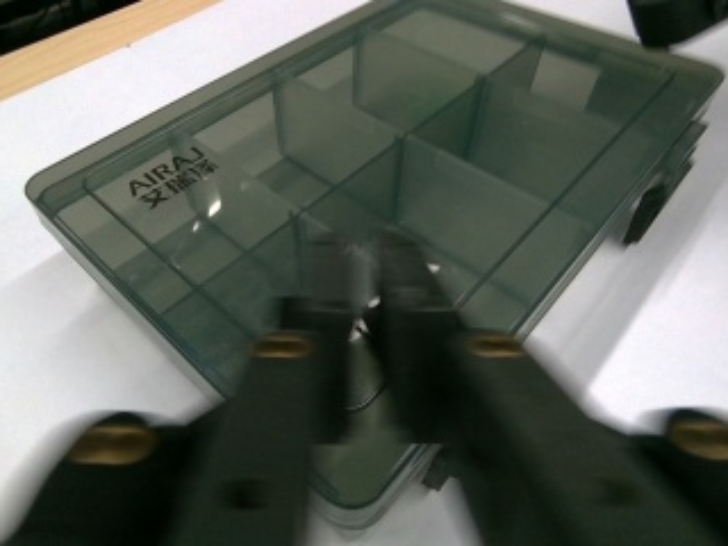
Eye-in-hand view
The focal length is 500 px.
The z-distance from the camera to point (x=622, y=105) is 20.4 centimetres.
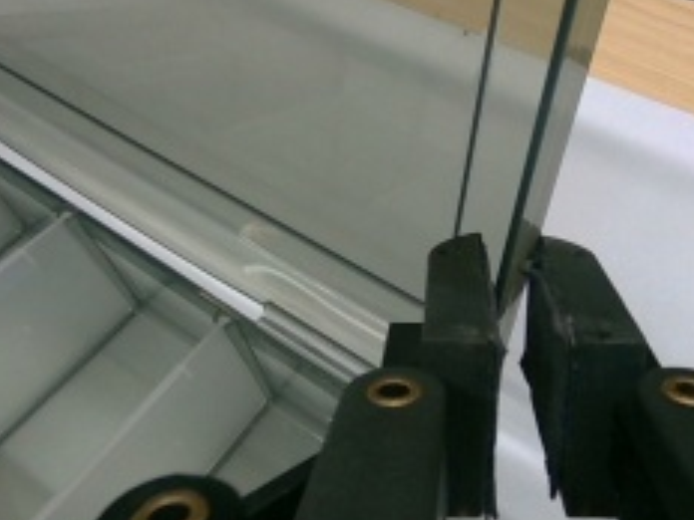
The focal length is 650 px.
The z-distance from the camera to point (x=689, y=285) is 16.8 centimetres.
